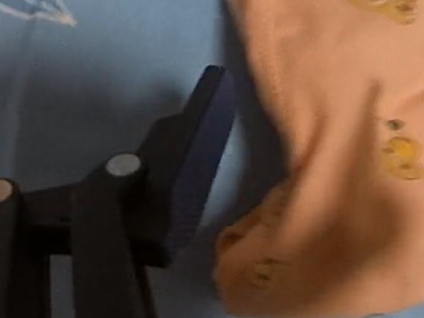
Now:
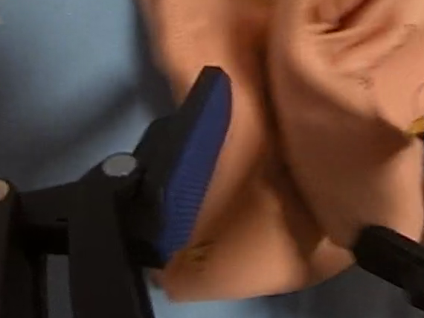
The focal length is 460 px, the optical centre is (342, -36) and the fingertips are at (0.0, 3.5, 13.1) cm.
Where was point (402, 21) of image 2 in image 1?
out of view
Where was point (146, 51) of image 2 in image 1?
[235, 57]
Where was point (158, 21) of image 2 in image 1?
[248, 29]
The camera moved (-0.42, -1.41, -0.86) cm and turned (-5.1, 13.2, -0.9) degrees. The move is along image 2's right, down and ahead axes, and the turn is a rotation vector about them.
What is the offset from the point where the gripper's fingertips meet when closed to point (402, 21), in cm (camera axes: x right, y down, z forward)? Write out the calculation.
In image 1: out of view, so can't triangulate
Depth ≈ 18.9 cm
Right of the camera = (x − centre x) × depth / focal length = (402 − 342) × 18.9 / 460 = 2.5 cm
Down from the camera = (y − centre y) × depth / focal length = (21 − (-36)) × 18.9 / 460 = 2.3 cm
From the fingertips = (right, down, depth) − fingertips = (2.5, 2.3, 18.9) − (0.0, 3.5, 13.1) = (2.5, -1.2, 5.8) cm
Would closing now pinch that exact spot? no
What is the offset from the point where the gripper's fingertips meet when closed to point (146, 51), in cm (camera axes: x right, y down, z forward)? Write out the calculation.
In image 1: (235, 57)
Lens distortion: too large to triangulate
Depth ≈ 17.2 cm
Right of the camera ≈ -8.0 cm
Down from the camera ≈ 3.5 cm
From the fingertips = (right, down, depth) − fingertips = (-8.0, 3.5, 17.2) − (0.0, 3.5, 13.1) = (-8.0, 0.0, 4.1) cm
Would closing now pinch that exact spot? no
